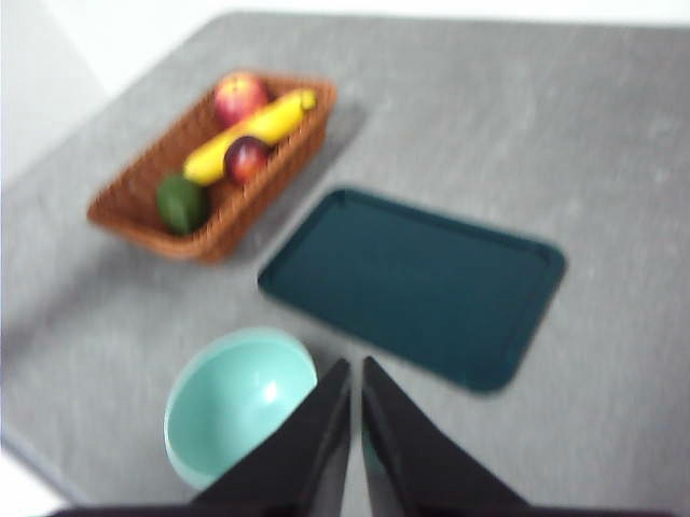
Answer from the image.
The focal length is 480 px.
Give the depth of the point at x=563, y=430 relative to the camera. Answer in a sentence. The distance between the lens and the point at x=563, y=430 is 35.3 cm.
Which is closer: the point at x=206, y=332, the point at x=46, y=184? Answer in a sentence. The point at x=206, y=332 and the point at x=46, y=184 differ in depth, and the closer of them is the point at x=206, y=332.
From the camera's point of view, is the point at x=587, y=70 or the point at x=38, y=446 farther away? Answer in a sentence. Comparing the point at x=587, y=70 and the point at x=38, y=446, the more distant object is the point at x=587, y=70.
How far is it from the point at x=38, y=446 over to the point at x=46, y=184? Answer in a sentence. A string stretched from the point at x=38, y=446 to the point at x=46, y=184 would measure 42.0 cm.
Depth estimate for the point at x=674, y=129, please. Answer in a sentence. The estimated depth of the point at x=674, y=129 from the camera is 50.3 cm.
